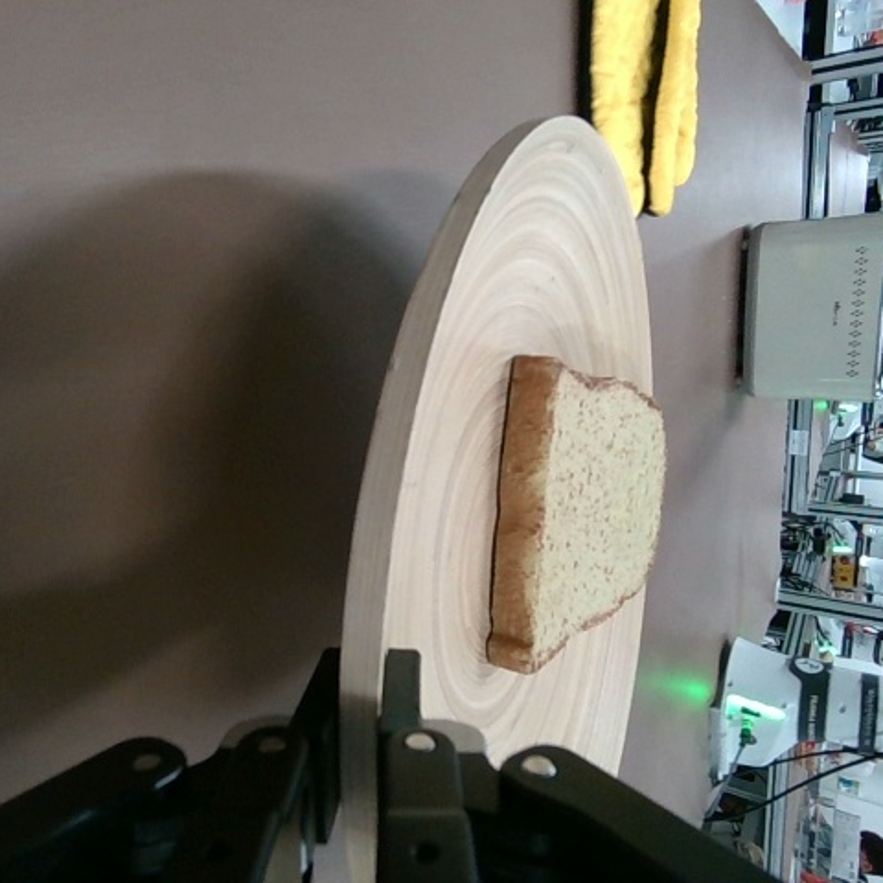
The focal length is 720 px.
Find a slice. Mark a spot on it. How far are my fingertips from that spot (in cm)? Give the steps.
Where the fingertips would meet: pixel (365, 719), depth ≈ 16.4 cm
Slice: pixel (582, 470), depth ≈ 27.8 cm
Forward = object depth - fingertip depth = 27.8 - 16.4 = 11.4 cm
Right of the fingertips ≈ 7.7 cm
Down from the fingertips ≈ -5.4 cm
Distance = √(forward² + right² + down²) = √(11.4² + 7.7² + (-5.4)²) = 14.8 cm
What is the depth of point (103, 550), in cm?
19.9
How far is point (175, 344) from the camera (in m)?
0.214
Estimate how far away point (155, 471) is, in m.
0.211
